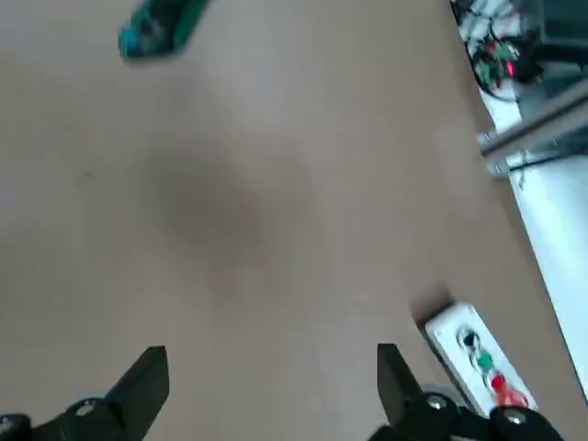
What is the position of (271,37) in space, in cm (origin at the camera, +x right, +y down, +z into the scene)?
(-4.2, -32.6, 62.2)

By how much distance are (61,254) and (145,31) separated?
384 millimetres

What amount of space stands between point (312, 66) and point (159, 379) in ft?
1.95

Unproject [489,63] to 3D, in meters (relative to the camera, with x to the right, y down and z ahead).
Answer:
(0.348, -0.284, 0.632)

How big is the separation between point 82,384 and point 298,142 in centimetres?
50.5

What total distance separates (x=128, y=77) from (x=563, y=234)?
0.79m

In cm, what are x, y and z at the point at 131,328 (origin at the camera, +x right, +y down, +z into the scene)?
(-25.3, 16.5, 54.7)

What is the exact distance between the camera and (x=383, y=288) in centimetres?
57.4

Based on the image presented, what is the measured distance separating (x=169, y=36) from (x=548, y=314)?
681 mm

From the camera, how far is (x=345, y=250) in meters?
0.58

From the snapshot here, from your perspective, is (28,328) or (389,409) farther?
(28,328)

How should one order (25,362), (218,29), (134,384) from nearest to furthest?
1. (134,384)
2. (25,362)
3. (218,29)

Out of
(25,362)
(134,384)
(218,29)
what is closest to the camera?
(134,384)

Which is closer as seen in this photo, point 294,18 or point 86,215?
point 86,215

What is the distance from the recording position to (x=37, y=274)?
1.810 feet

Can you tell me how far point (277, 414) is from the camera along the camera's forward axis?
21.31 inches

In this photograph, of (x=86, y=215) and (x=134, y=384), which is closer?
(x=134, y=384)

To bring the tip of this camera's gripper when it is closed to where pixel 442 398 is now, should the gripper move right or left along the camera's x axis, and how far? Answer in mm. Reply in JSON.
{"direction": "right", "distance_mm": 48}

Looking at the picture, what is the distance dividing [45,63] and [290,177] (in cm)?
45.9

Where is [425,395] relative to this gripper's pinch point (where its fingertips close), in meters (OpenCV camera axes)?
(0.045, -0.006, -0.057)

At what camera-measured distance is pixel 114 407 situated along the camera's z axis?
0.10 meters

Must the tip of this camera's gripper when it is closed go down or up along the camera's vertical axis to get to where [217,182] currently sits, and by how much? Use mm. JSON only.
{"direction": "up", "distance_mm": 120}

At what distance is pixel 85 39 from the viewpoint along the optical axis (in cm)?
60.7

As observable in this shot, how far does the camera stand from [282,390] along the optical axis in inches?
21.51

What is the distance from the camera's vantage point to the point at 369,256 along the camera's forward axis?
1.903 feet

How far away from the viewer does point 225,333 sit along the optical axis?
1.816 feet

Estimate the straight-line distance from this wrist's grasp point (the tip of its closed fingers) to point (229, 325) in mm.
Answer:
424
